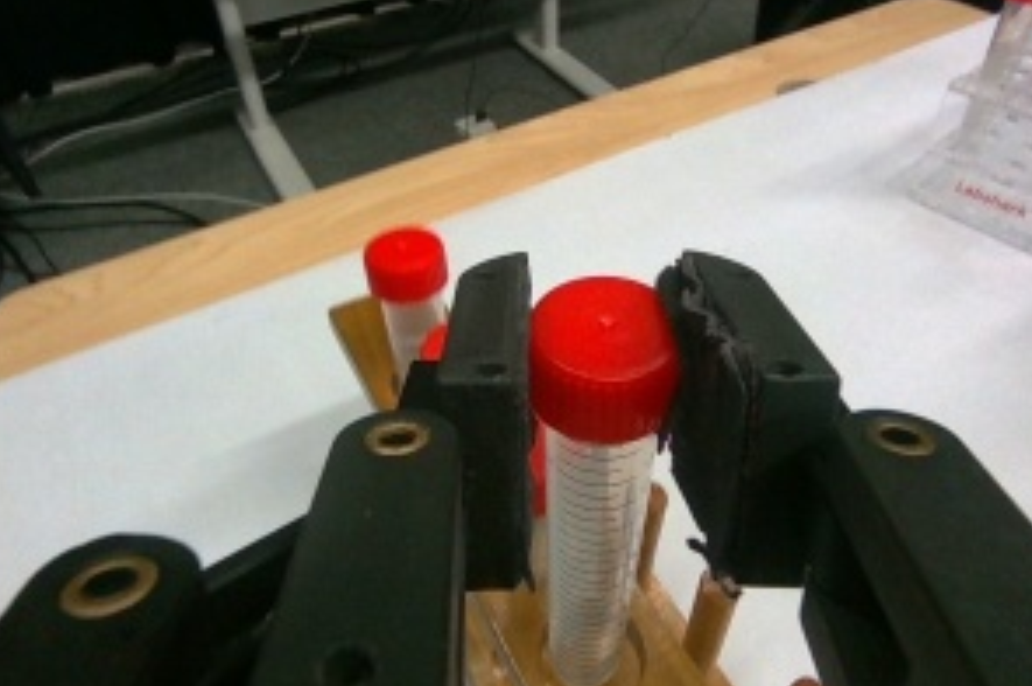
Q1. In the real world, how wide is the red cap at (404, 260) (cm)? No need to be exact. Write numbers in words.
A1. two centimetres

